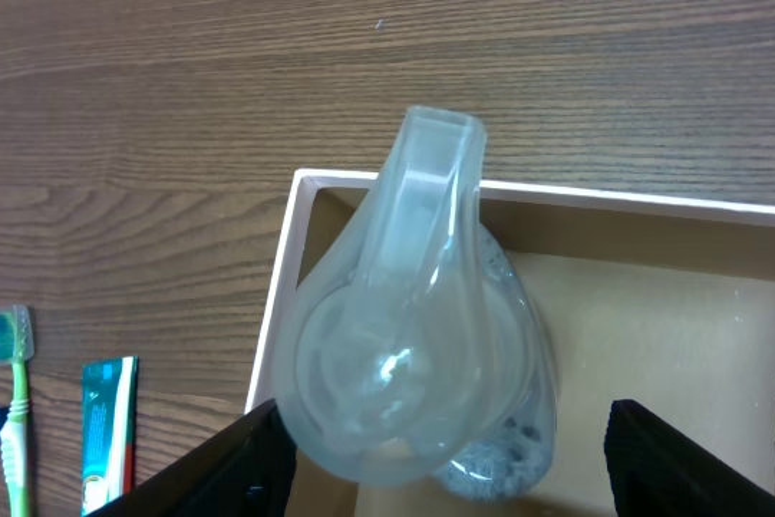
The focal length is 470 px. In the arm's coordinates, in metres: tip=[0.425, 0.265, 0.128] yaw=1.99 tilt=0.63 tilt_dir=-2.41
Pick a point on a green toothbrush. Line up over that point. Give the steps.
Green toothbrush: pixel (19, 351)
Going straight down, the gripper lands at: (504, 375)
Error right in the picture ~ -0.298 m
Error up in the picture ~ 0.006 m
Picture right, in the arm's axes = (cos(yaw), sin(yaw)) = (cos(1.99), sin(1.99)) = (-0.407, 0.913)
Picture up, in the arm's axes = (-sin(yaw), cos(yaw)) = (-0.913, -0.407)
Move = error right * picture right + error up * picture up = -0.298 * (-0.407, 0.913) + 0.006 * (-0.913, -0.407) = (0.116, -0.275) m
Goal = tip + move = (0.425, 0.265) + (0.116, -0.275) = (0.541, -0.010) m
Distance to move = sqrt(0.116**2 + (-0.275)**2) = 0.298 m
Lined up before the move (within 0.02 m)? 0.298 >= 0.02, so no
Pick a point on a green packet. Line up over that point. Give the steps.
Green packet: pixel (108, 381)
Going straight down, the gripper lands at: (504, 375)
Error right in the picture ~ -0.229 m
Error up in the picture ~ -0.010 m
Picture right, in the arm's axes = (cos(yaw), sin(yaw)) = (cos(1.99), sin(1.99)) = (-0.407, 0.913)
Picture up, in the arm's axes = (-sin(yaw), cos(yaw)) = (-0.913, -0.407)
Move = error right * picture right + error up * picture up = -0.229 * (-0.407, 0.913) + (-0.010) * (-0.913, -0.407) = (0.102, -0.205) m
Goal = tip + move = (0.425, 0.265) + (0.102, -0.205) = (0.527, 0.060) m
Distance to move = sqrt(0.102**2 + (-0.205)**2) = 0.229 m
Lined up before the move (within 0.02 m)? 0.229 >= 0.02, so no
